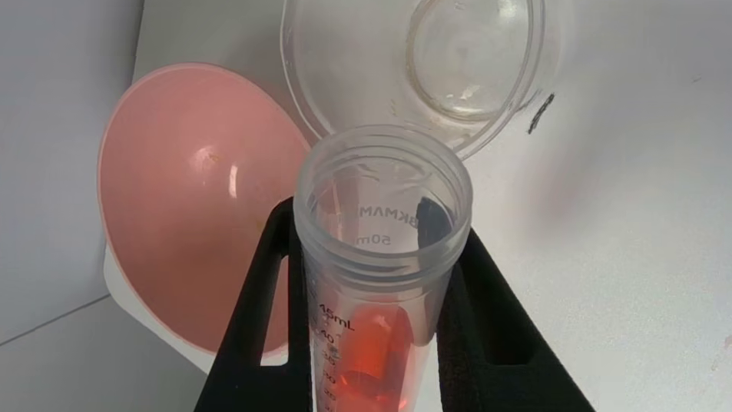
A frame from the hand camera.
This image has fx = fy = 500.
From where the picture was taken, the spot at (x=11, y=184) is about 29 centimeters away.
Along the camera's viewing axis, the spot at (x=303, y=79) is 28 centimeters out.
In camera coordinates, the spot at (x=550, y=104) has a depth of 24 centimeters.
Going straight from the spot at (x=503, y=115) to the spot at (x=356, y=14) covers 9 centimeters.
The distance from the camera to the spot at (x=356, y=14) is 26 centimeters.
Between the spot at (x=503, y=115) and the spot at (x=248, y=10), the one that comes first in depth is the spot at (x=503, y=115).
